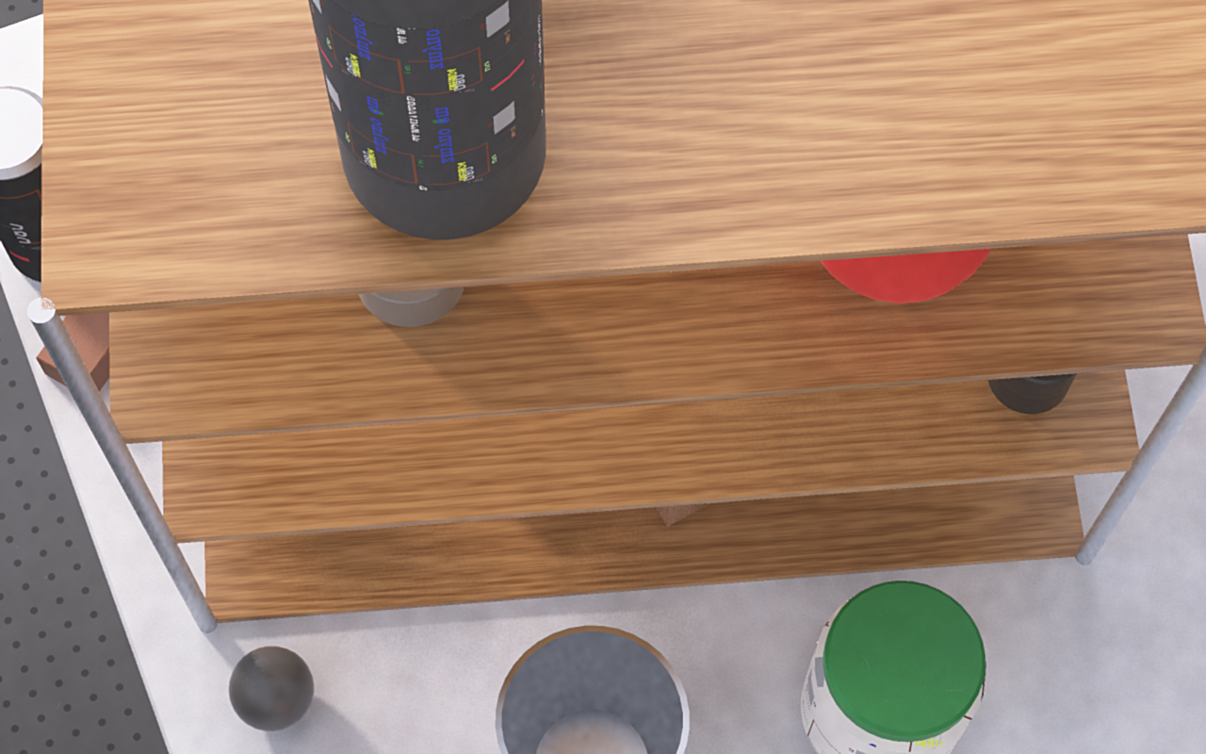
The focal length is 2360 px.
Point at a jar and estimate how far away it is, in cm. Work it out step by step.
Location: (894, 674)
Opposite edges: (809, 667), (985, 667)
Span in the image = 985 - 809 = 176 px
True span ≈ 8.3 cm
Distance from the camera = focal length × true span / span in the image = 2360 × 8.3 / 176 = 111.3 cm
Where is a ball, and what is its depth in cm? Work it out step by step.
Location: (270, 688)
Opposite edges: (252, 727), (290, 650)
Span in the image = √((290 - 252)² + (727 - 650)²) = 86 px
True span ≈ 4.2 cm
Distance from the camera = focal length × true span / span in the image = 2360 × 4.2 / 86 = 115.3 cm
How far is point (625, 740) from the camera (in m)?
1.198
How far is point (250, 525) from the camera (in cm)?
109.8
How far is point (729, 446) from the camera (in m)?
1.114
